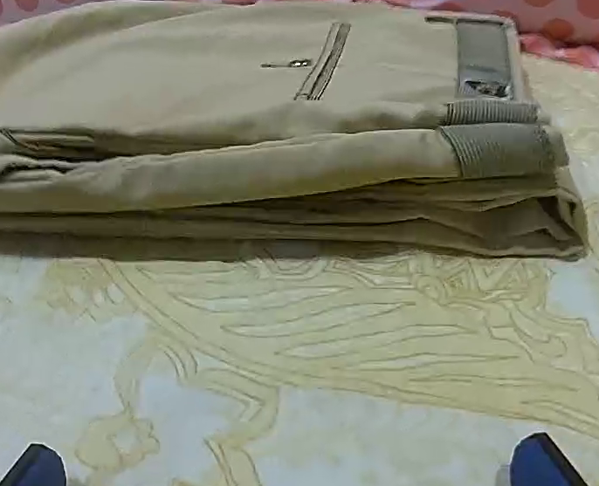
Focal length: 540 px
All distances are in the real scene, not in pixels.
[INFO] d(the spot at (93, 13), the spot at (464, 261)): 27.9 centimeters
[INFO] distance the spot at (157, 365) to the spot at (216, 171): 6.0 centimeters
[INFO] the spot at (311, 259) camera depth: 16.7 centimeters
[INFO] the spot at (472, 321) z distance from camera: 14.3 centimeters
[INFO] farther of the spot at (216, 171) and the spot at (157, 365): the spot at (216, 171)
